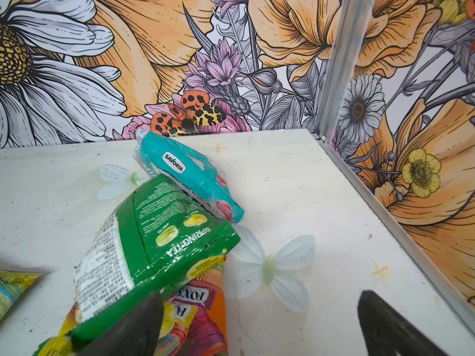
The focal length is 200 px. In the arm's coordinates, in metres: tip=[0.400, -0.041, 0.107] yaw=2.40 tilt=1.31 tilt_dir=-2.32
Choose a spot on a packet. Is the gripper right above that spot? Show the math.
Packet: pixel (162, 156)
Going straight down, the gripper lands at: (253, 354)
Offset right in the picture ≈ -0.087 m
Offset up in the picture ≈ 0.119 m
Picture right, in the arm's axes = (cos(yaw), sin(yaw)) = (cos(2.40), sin(2.40)) = (-0.737, 0.675)
Picture up, in the arm's axes = (-sin(yaw), cos(yaw)) = (-0.675, -0.737)
Move = offset right * picture right + offset up * picture up = -0.087 * (-0.737, 0.675) + 0.119 * (-0.675, -0.737) = (-0.016, -0.146) m
New position = tip + move = (0.400, -0.041) + (-0.016, -0.146) = (0.384, -0.187) m
Distance to move = sqrt((-0.016)^2 + (-0.146)^2) = 0.147 m
Lined up (within 0.02 m)? 0.147 >= 0.02, so no
